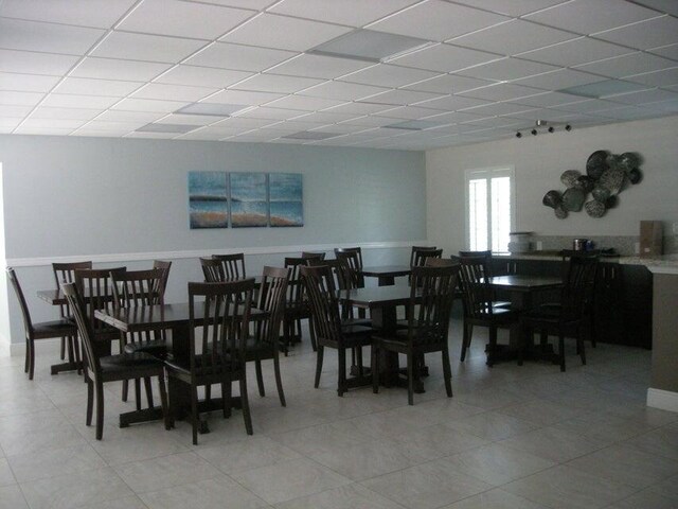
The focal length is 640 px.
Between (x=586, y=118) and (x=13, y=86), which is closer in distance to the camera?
(x=13, y=86)

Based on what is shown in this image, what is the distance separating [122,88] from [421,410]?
3.30 meters

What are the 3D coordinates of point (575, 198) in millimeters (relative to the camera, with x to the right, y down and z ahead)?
(2887, -678, 7797)

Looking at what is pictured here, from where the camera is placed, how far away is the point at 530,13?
3.49 m

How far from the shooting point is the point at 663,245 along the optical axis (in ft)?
22.9

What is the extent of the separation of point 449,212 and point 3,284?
609cm

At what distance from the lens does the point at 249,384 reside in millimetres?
5371

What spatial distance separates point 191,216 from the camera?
8062 mm

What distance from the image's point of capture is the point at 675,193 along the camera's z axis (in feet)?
22.5

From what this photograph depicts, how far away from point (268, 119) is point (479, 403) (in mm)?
3609

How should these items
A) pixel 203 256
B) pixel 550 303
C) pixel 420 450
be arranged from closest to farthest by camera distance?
pixel 420 450 → pixel 550 303 → pixel 203 256

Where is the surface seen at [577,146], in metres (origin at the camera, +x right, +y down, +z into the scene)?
(2.92, -1.31, 7.82)

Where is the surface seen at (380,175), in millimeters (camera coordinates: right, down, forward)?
(628, -1185, 9602)

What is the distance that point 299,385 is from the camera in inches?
208

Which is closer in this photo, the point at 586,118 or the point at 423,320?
the point at 423,320

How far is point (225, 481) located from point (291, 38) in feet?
8.29

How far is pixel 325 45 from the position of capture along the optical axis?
13.1 feet

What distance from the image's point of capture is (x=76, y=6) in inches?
123

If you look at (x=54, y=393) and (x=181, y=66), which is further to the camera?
(x=54, y=393)

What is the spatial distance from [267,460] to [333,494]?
608mm

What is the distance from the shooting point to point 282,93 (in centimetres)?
536

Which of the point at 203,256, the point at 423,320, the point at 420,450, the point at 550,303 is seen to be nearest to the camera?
the point at 420,450

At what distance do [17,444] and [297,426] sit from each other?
175 cm
